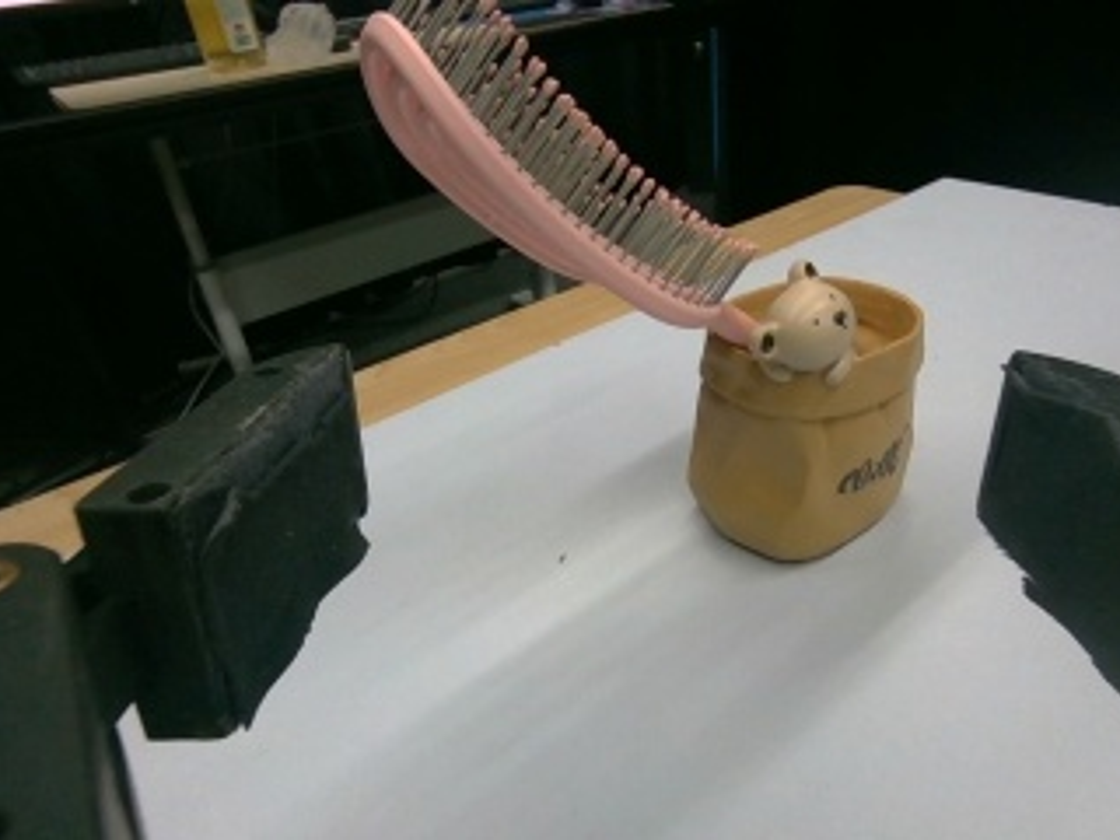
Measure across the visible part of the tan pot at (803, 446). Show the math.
True size ≈ 7.7 cm
Opposite edges: (696, 405), (912, 431)
Size in pixels = √((912 − 696)² + (431 − 405)²) = 218 px
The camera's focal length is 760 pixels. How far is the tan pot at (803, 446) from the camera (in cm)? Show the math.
Depth = focal length × true size ÷ size in pixels = 760 × 7.7 ÷ 218 = 26.8 cm
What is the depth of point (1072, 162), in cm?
103.0
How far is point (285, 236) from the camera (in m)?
1.59
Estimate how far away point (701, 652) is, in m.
0.24
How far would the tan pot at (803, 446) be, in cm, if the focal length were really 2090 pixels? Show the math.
Depth = focal length × true size ÷ size in pixels = 2090 × 7.7 ÷ 218 = 73.8 cm
